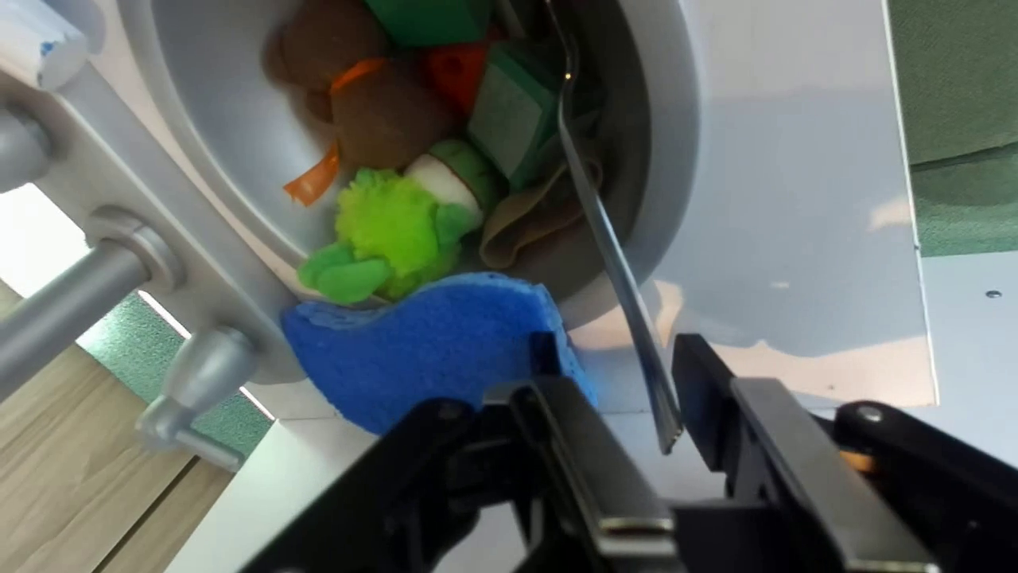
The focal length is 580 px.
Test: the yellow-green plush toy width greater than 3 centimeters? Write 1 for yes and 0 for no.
1
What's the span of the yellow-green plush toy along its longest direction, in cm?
It measures roughly 6.8 centimeters.
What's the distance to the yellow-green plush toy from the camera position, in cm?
Somewhere near 19.3 centimeters.
